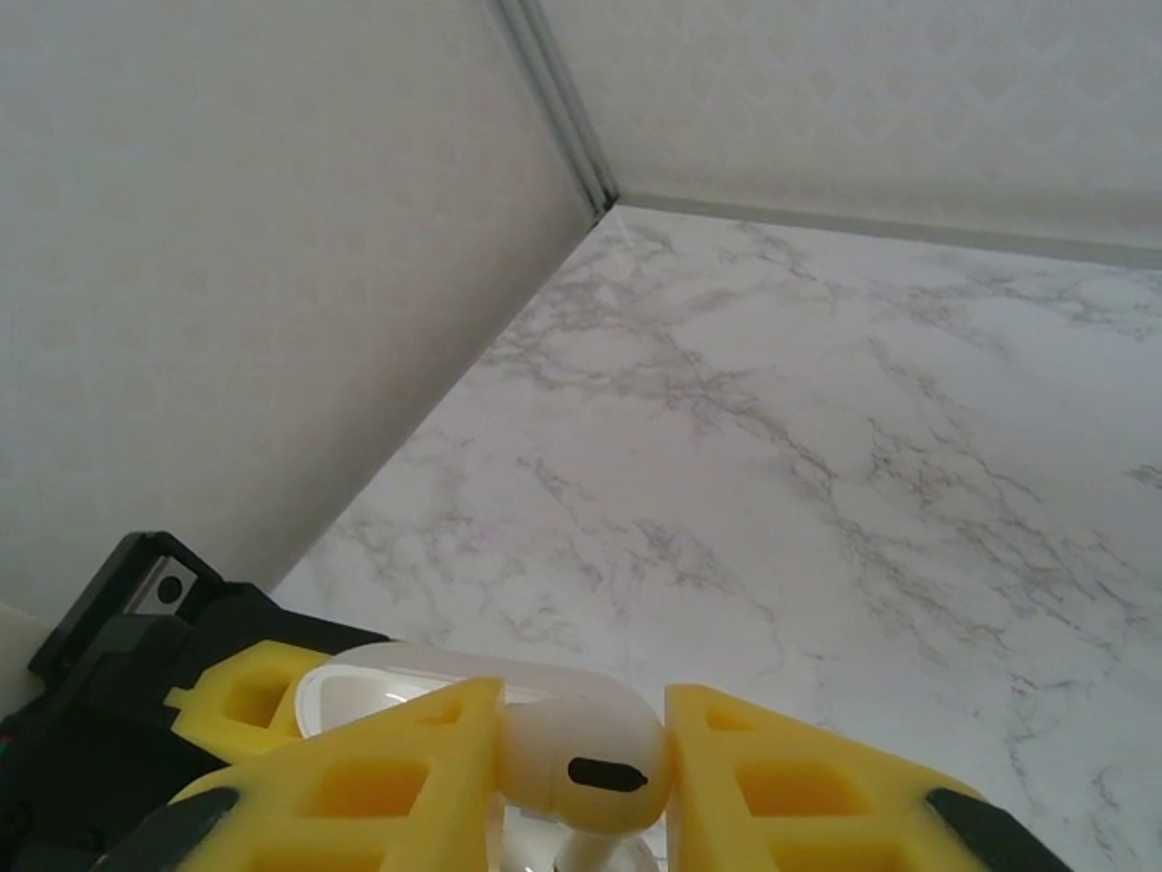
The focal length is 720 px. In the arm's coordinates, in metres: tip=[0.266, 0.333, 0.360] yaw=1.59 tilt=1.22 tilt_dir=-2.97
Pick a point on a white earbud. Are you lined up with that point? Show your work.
White earbud: at (567, 742)
Spot straight below the gripper: (584, 713)
Offset right in the picture ≈ 0.004 m
Offset up in the picture ≈ -0.008 m
Picture right, in the arm's axes = (cos(yaw), sin(yaw)) = (cos(1.59), sin(1.59)) = (-0.019, 1.000)
Picture up, in the arm's axes = (-sin(yaw), cos(yaw)) = (-1.000, -0.019)
Move = offset right × picture right + offset up × picture up = 0.004 × (-0.019, 1.000) + (-0.008) × (-1.000, -0.019) = (0.008, 0.004) m
Target = tip + move = (0.266, 0.333) + (0.008, 0.004) = (0.274, 0.337) m
Distance to move = √(0.008² + 0.004²) = 0.009 m
Lined up (within 0.02 m)? 0.009 < 0.02, so yes
